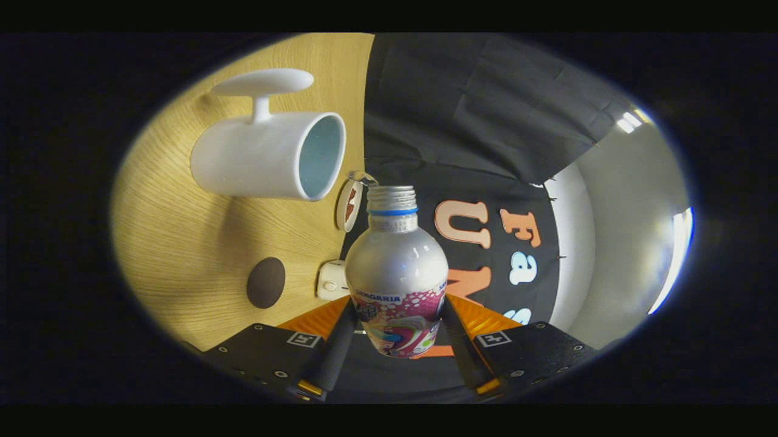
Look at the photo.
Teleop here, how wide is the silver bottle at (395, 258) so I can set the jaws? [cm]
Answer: 6.1cm.
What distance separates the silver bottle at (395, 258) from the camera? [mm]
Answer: 102mm.
